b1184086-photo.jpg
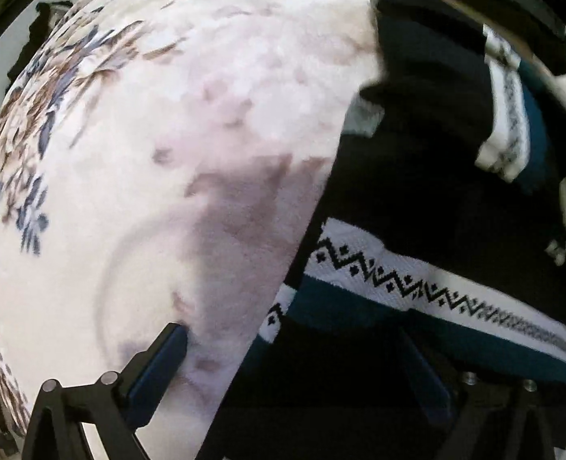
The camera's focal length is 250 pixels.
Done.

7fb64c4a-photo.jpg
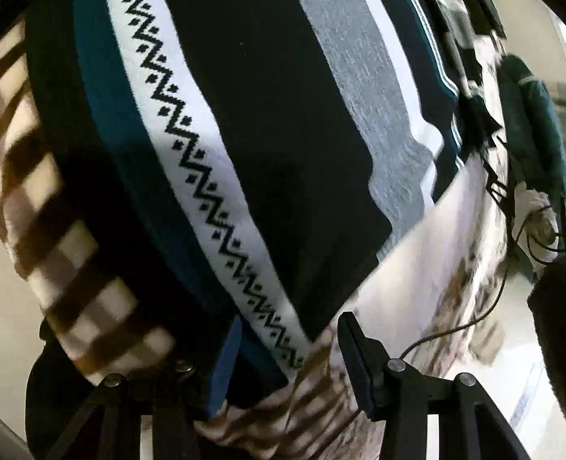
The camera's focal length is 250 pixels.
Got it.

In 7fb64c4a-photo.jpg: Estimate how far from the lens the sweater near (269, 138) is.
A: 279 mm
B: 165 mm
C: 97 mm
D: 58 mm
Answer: C
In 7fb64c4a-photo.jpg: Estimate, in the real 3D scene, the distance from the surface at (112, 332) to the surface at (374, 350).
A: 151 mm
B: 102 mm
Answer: B
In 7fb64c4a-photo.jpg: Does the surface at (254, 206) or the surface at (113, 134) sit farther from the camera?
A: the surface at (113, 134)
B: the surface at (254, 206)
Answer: B
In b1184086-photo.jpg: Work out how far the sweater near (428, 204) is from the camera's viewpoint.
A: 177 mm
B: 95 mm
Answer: B
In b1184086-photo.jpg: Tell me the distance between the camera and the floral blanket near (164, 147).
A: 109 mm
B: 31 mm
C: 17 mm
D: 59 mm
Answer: A
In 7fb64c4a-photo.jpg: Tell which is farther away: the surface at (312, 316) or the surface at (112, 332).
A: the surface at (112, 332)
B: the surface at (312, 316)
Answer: B
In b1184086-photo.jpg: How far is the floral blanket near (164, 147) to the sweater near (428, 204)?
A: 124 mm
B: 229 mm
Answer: A
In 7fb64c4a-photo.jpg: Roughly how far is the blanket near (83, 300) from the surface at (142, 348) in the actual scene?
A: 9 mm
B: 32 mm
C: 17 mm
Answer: B
